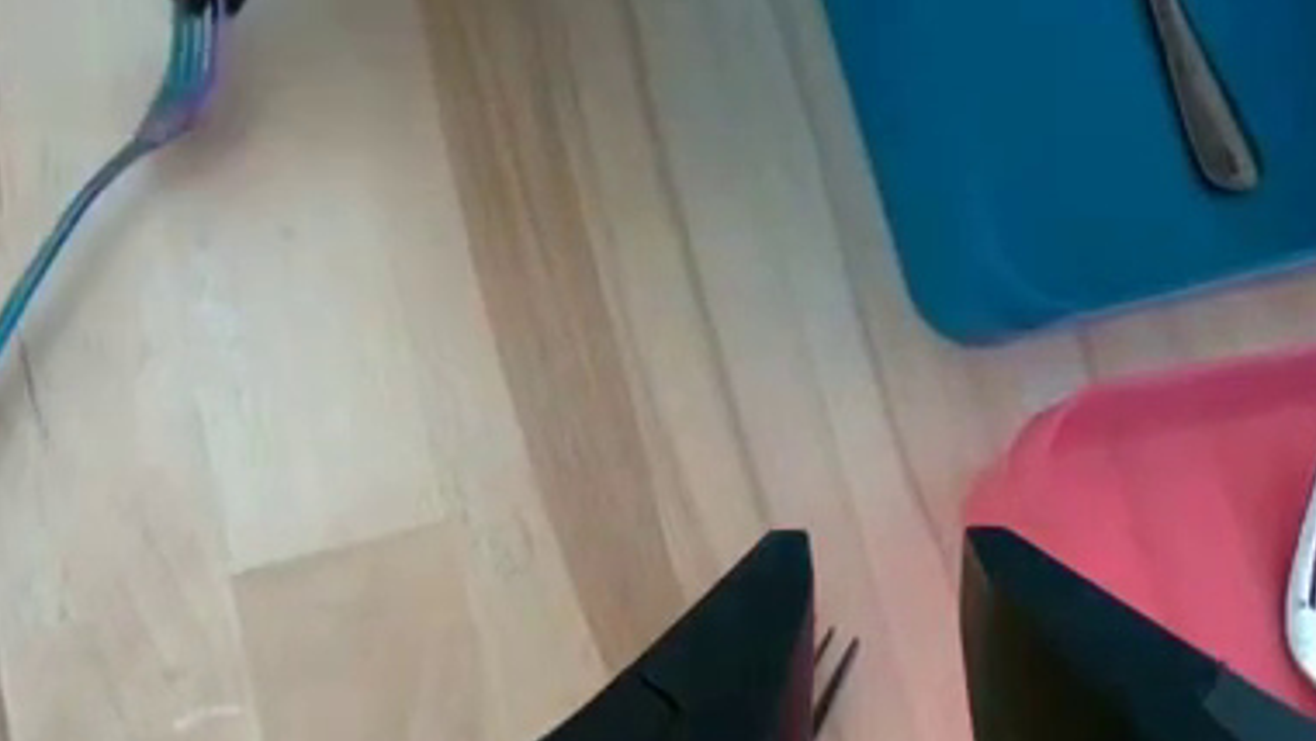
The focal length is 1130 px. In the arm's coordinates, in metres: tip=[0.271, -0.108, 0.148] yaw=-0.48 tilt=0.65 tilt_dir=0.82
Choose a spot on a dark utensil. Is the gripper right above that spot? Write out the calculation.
Dark utensil: at (1220, 143)
Spot straight below the gripper: (705, 628)
Offset right in the image ≈ 0.139 m
Offset up in the image ≈ 0.132 m
Image right, in the arm's axes = (cos(yaw), sin(yaw)) = (cos(-0.48), sin(-0.48)) = (0.887, -0.462)
Image up, in the arm's axes = (-sin(yaw), cos(yaw)) = (0.462, 0.887)
Move = offset right · image right + offset up · image up = 0.139 · (0.887, -0.462) + 0.132 · (0.462, 0.887) = (0.184, 0.053) m
Goal = tip + move = (0.271, -0.108) + (0.184, 0.053) = (0.455, -0.055) m
Distance to move = √(0.184² + 0.053²) = 0.191 m
Lined up (within 0.02 m)? 0.191 ≥ 0.02, so no
